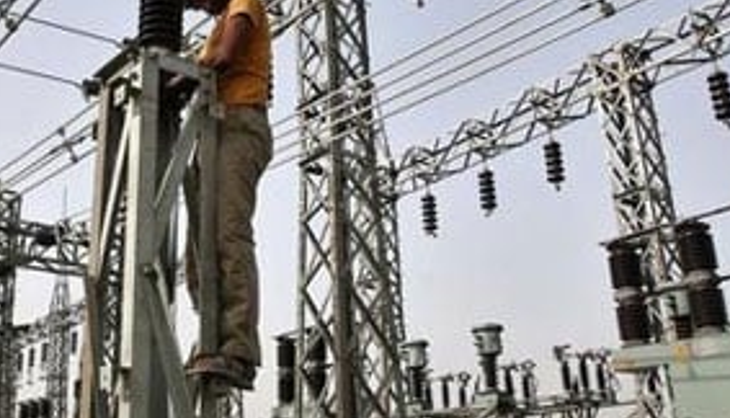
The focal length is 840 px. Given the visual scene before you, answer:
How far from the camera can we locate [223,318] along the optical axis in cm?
366

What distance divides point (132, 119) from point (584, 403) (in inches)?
847

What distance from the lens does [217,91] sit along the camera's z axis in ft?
13.0

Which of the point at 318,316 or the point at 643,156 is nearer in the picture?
the point at 318,316

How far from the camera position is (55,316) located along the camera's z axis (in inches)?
1111

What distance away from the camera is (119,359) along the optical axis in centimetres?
338

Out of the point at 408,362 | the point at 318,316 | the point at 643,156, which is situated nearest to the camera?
the point at 318,316

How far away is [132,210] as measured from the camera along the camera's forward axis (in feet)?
11.4

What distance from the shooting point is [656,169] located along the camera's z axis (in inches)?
601

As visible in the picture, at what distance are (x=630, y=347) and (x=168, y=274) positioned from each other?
902 centimetres

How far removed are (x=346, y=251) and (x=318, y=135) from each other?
161 cm

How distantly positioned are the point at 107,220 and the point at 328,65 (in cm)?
740

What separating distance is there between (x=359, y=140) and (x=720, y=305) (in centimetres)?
472

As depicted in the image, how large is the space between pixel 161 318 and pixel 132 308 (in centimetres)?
13

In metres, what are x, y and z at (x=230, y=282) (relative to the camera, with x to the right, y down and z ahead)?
(-0.60, 0.32, 3.68)

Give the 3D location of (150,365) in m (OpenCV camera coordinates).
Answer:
(-0.89, 0.64, 3.41)

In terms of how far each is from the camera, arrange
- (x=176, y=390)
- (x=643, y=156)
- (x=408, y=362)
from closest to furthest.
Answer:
(x=176, y=390)
(x=643, y=156)
(x=408, y=362)

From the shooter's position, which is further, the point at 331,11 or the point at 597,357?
the point at 597,357

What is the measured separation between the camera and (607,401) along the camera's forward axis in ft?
78.3

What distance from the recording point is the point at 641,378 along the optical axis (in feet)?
47.5

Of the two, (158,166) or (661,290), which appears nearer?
(158,166)

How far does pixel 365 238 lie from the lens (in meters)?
11.0

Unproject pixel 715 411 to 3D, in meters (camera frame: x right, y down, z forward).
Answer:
(3.84, 2.22, 10.62)
